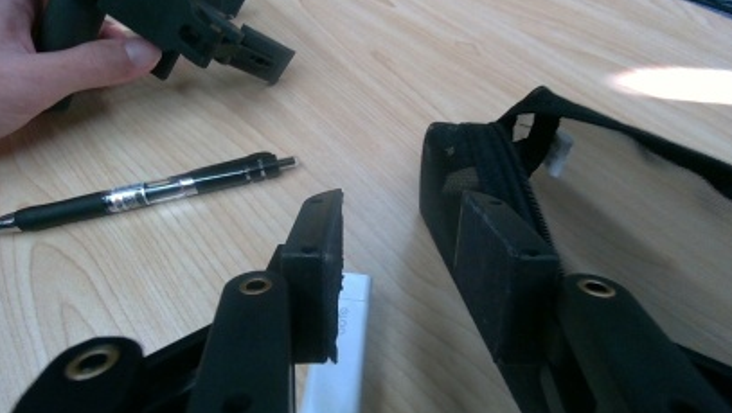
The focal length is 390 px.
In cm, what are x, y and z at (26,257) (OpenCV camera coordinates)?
(-15.8, 2.4, 17.9)

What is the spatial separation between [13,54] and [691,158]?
281mm

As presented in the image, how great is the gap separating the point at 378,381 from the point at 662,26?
1.124ft

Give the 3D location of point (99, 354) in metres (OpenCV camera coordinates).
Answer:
(-0.039, 0.022, 0.056)

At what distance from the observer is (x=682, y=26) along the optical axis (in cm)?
30.4

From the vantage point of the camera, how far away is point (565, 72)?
0.27m

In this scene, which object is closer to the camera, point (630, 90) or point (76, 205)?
point (76, 205)

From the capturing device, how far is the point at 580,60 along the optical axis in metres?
0.28

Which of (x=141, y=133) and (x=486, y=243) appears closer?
(x=486, y=243)

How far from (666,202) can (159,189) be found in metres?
0.26

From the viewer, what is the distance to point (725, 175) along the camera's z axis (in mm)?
118

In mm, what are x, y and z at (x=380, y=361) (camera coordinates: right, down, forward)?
(6, 63, 158)

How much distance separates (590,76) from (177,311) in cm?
28.8

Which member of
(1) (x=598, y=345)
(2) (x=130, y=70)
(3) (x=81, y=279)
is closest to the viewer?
(1) (x=598, y=345)

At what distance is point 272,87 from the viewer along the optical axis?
0.25 meters

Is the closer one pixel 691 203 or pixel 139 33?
pixel 139 33

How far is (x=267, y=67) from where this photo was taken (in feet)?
0.76

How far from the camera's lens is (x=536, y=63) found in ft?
0.89

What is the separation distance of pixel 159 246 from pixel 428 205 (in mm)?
128

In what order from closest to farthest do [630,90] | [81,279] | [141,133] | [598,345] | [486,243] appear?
1. [598,345]
2. [486,243]
3. [81,279]
4. [141,133]
5. [630,90]

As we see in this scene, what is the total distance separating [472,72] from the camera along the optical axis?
264 mm

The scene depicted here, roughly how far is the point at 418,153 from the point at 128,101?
181mm

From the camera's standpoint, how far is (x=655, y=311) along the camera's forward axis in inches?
6.83
